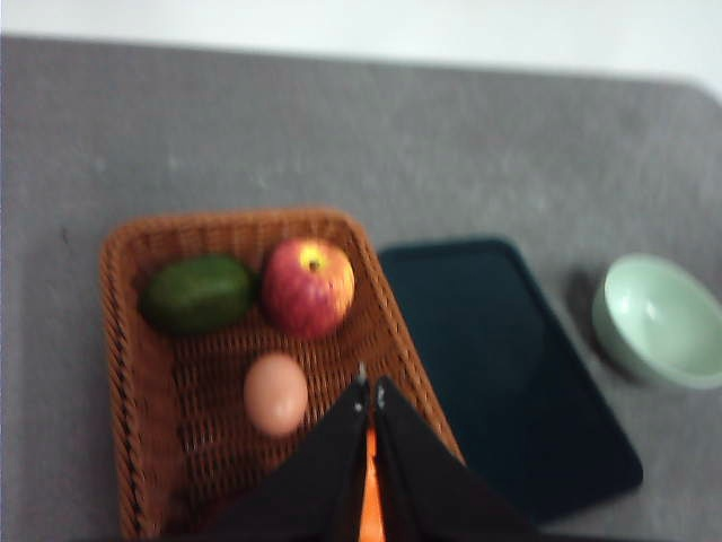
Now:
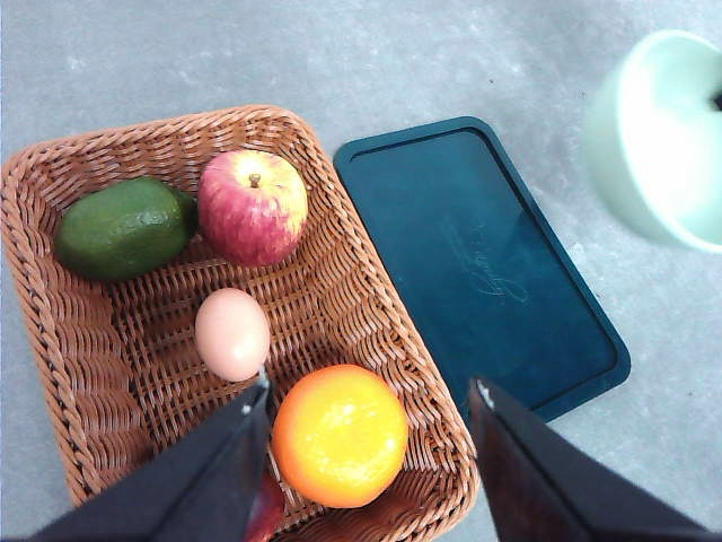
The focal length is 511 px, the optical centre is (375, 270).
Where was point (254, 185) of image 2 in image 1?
[313, 269]
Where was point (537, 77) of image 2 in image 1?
[560, 212]
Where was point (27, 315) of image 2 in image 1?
[111, 351]
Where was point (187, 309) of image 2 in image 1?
[237, 370]
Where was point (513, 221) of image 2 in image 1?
[534, 332]
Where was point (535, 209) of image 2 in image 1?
[556, 322]
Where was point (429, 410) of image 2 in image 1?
hidden
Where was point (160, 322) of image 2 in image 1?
[212, 378]
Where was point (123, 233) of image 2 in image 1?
[200, 295]
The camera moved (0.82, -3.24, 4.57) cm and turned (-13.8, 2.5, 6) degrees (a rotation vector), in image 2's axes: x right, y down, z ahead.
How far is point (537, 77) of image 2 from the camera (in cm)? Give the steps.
Match in image 1: (560, 212)
Lens distortion: small
Corrected for the turn = (560, 212) rotated by (13.8, -2.5, -6) degrees = (532, 64)
Disparity in y = 64 - 77 = -13 px
Pixels from centre = 64 - 270 = -206 px
Depth = (focal length * move down - pixels from centre * move ahead) / disparity = (511 * (-3.24) - (-206) * 4.57) / (-13) = (-1655.64 - (-941.42)) / (-13) = -714.22 / (-13) = 54.9 cm
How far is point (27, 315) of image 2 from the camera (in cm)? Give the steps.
Match in image 1: (111, 351)
Lens distortion: small
Corrected for the turn = (111, 351) rotated by (13.8, -2.5, -6) degrees = (90, 256)
Disparity in x = 90 - 27 = 63 px
Pixels from centre = 90 - 375 = -285 px
Depth = (focal length * move right - pixels from centre * move ahead) / disparity = (511 * 0.82 - (-285) * 4.57) / 63 = (419.02 - (-1302.45)) / 63 = 1721.47 / 63 = 27.3 cm
